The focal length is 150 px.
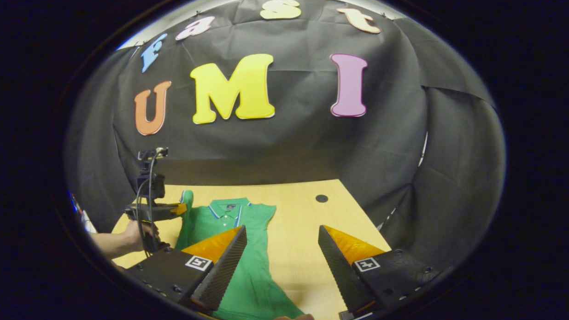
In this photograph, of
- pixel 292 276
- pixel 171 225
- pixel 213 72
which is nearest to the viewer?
pixel 292 276

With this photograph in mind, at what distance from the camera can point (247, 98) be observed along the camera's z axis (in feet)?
1.62

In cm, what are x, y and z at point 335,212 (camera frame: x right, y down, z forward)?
(19.1, 22.4, 49.6)

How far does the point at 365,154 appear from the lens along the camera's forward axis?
614 mm

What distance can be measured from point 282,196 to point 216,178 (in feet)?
1.09

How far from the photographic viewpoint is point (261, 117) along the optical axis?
0.53 m

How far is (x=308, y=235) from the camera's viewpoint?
40.1 centimetres

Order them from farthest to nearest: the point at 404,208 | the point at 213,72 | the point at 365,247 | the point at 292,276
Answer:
1. the point at 404,208
2. the point at 213,72
3. the point at 292,276
4. the point at 365,247

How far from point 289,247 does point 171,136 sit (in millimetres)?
710

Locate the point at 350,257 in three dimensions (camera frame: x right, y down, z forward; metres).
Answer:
(0.047, 0.078, 0.074)

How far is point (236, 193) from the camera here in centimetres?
62.3

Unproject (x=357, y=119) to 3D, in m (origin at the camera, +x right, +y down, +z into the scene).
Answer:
(0.305, -0.195, 0.539)

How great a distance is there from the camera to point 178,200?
532 millimetres

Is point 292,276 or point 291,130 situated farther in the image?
point 291,130

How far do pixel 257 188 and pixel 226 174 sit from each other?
0.17 metres

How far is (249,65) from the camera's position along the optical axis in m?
0.44

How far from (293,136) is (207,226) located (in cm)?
49.8

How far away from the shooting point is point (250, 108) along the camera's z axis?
20.23 inches

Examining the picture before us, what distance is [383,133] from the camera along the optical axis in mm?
552

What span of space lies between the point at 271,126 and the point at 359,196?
577mm

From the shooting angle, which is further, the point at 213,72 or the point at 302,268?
the point at 213,72

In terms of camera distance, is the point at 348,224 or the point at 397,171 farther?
the point at 397,171

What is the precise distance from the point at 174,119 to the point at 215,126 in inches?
8.90
